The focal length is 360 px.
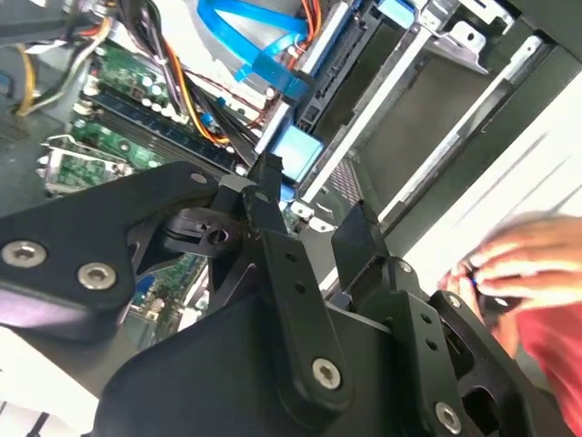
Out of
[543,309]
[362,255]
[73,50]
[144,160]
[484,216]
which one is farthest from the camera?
[543,309]

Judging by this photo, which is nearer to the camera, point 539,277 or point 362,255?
point 362,255

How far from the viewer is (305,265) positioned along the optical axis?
0.281ft

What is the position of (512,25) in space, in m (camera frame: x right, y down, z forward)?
(0.097, -0.083, 0.154)

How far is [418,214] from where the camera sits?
19.7 cm

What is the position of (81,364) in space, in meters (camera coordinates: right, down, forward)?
(-0.035, 0.025, 0.060)

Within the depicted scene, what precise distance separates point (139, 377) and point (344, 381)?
0.111ft

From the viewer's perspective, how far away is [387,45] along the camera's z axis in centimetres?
17.3

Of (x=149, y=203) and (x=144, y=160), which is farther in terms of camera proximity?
(x=144, y=160)

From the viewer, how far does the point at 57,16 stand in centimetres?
22.7

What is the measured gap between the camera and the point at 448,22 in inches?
6.44

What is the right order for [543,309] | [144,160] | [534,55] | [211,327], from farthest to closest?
[543,309] > [144,160] > [534,55] > [211,327]

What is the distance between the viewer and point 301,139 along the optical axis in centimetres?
19.4

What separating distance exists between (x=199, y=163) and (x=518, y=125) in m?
0.260

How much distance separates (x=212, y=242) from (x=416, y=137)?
0.196m

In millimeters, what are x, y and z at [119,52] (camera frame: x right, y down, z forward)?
(-144, -139, 303)

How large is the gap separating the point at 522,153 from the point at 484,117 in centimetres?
23.7

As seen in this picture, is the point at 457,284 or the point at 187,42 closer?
the point at 187,42

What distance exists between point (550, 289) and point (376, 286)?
1.148ft

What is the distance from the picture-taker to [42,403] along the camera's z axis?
6.2 centimetres

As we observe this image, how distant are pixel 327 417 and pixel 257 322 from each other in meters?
0.023

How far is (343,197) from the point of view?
9.98 inches

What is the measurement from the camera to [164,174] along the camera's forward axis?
0.099 m
